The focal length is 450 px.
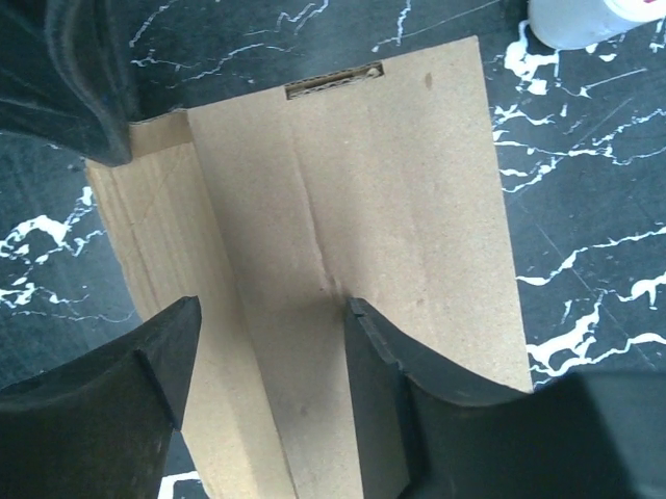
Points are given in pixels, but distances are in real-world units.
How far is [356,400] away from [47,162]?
0.155 meters

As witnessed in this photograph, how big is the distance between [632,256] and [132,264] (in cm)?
22.1

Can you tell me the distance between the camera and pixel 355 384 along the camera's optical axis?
0.119 m

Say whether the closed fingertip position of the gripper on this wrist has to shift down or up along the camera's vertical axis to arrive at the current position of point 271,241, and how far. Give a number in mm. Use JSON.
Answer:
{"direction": "up", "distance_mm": 21}

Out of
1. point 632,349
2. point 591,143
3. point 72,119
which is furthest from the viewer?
point 632,349

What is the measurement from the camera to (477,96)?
14.3 cm

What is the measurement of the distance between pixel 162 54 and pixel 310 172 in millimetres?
89

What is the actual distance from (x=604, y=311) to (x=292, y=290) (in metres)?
0.160

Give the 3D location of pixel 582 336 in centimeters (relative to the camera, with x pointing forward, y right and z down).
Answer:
(22.0, 11.6, 4.1)

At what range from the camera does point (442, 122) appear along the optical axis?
141 mm

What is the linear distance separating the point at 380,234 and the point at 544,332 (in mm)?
120

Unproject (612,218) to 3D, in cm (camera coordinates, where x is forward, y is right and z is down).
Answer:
(21.1, 12.3, -1.4)

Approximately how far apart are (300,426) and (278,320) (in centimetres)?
3.6

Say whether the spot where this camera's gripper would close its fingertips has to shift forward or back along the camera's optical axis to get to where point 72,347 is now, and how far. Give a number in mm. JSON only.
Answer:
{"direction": "forward", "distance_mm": 43}

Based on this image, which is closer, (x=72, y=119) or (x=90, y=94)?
(x=90, y=94)

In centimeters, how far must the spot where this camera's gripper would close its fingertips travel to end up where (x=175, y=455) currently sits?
11.4

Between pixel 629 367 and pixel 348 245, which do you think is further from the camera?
pixel 629 367

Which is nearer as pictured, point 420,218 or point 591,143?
point 420,218

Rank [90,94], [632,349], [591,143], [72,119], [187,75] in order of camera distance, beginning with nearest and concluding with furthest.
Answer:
[90,94] → [72,119] → [187,75] → [591,143] → [632,349]

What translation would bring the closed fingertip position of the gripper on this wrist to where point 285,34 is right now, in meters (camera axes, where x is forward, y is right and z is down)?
(0.030, 0.002, -0.104)

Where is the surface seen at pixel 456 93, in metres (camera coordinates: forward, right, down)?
(0.141, 0.037, -0.048)

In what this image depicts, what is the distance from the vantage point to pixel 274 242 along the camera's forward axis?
13.7 centimetres

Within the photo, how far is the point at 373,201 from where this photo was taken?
0.140m

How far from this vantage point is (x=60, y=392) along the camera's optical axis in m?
0.066

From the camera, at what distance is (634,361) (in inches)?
8.92

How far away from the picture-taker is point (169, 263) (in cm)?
17.9

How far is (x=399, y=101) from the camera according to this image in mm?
138
